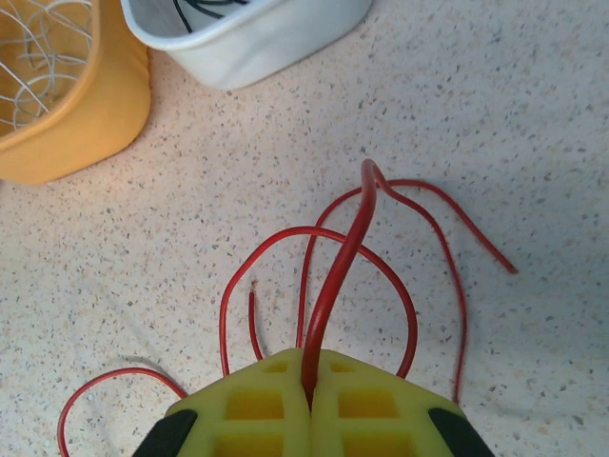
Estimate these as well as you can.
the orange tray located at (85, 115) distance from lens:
23 centimeters
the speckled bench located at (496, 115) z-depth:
21 centimeters
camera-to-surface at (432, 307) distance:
19 centimeters
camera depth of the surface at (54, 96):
32 centimeters
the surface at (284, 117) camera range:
25 centimeters
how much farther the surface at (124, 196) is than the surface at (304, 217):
5 centimeters
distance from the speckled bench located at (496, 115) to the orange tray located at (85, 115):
24 centimeters
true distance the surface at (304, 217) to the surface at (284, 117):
7 centimeters
